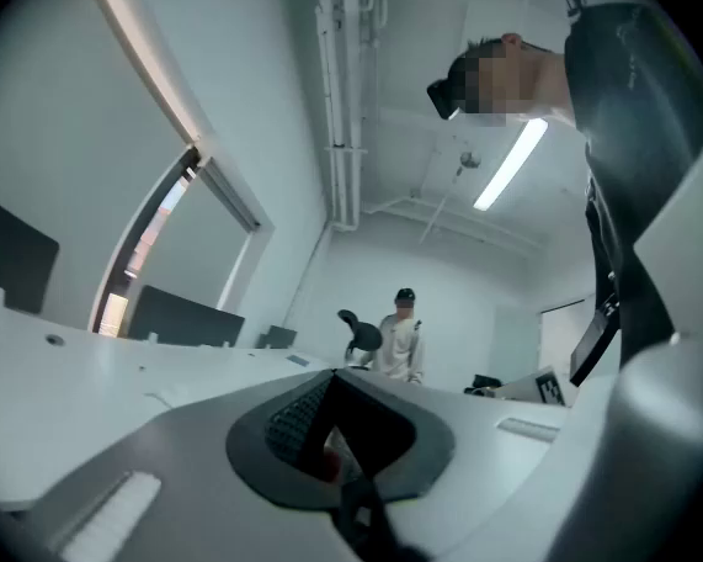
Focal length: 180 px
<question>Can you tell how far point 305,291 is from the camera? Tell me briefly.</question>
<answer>By my estimate, point 305,291 is 2.00 m from the camera.</answer>
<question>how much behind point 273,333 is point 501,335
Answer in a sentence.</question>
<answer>Point 501,335 sits deeper in the scene than point 273,333, by 0.61 m.</answer>
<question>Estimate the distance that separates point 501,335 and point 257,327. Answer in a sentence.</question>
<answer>A string stretched from point 501,335 to point 257,327 would measure 2.90 m.</answer>
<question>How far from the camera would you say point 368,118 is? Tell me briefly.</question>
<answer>Point 368,118 sits 1.50 m from the camera.</answer>
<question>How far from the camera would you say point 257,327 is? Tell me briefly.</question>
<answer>Along the camera's viewing axis, point 257,327 is 1.32 m out.</answer>
